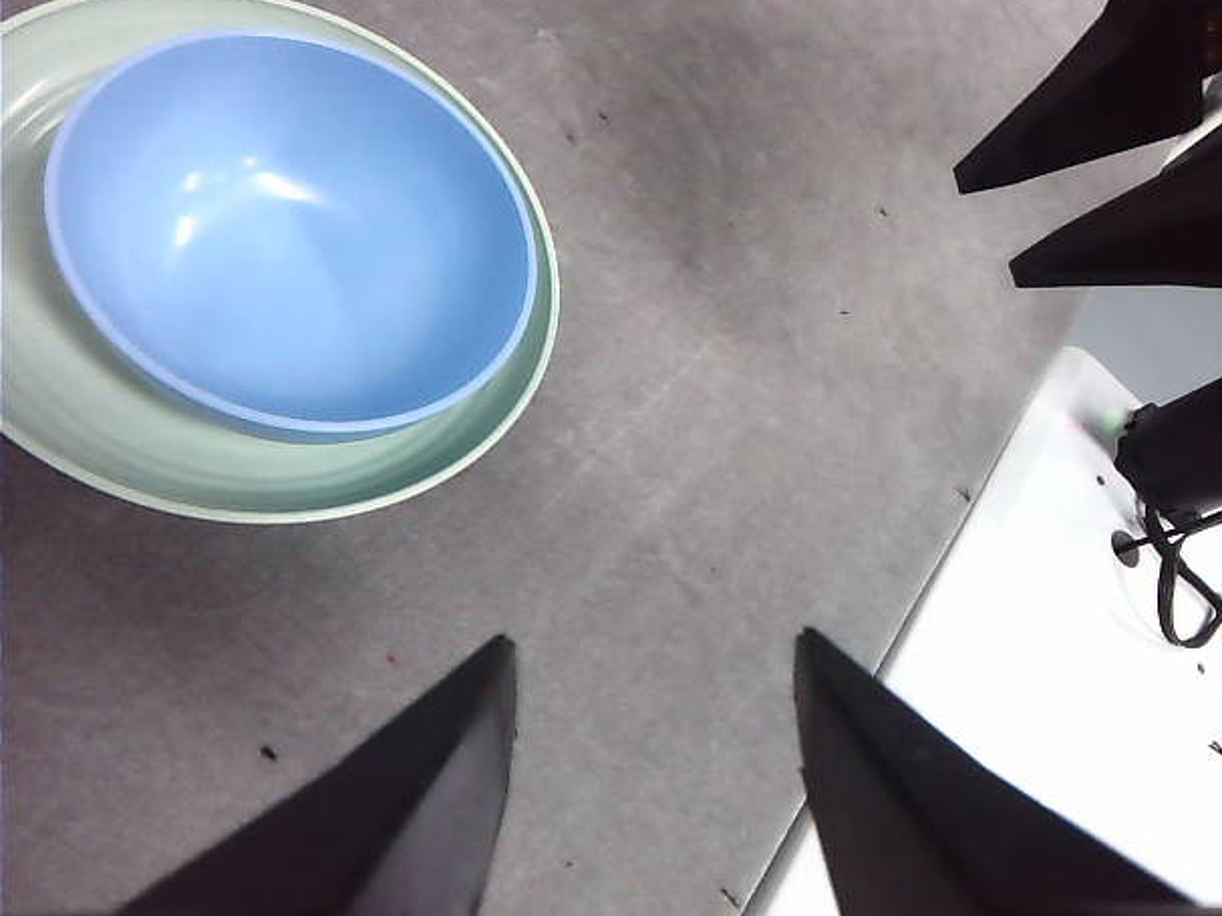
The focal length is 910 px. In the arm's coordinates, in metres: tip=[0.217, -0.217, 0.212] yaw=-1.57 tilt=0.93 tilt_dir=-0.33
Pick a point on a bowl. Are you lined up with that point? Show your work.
Bowl: at (294, 228)
Where the gripper would land if lowered straight down: (413, 822)
Gap right in the image ≈ -0.068 m
Gap up in the image ≈ 0.171 m
Image right, in the arm's axes = (cos(yaw), sin(yaw)) = (cos(-1.57), sin(-1.57)) = (0.001, -1.000)
Image up, in the arm's axes = (-sin(yaw), cos(yaw)) = (1.000, 0.001)
Move = gap right * image right + gap up * image up = -0.068 * (0.001, -1.000) + 0.171 * (1.000, 0.001) = (0.171, 0.068) m
Goal = tip + move = (0.217, -0.217) + (0.171, 0.068) = (0.388, -0.149) m
Distance to move = sqrt(0.171^2 + 0.068^2) = 0.184 m
Lined up (within 0.02 m)? 0.184 >= 0.02, so no
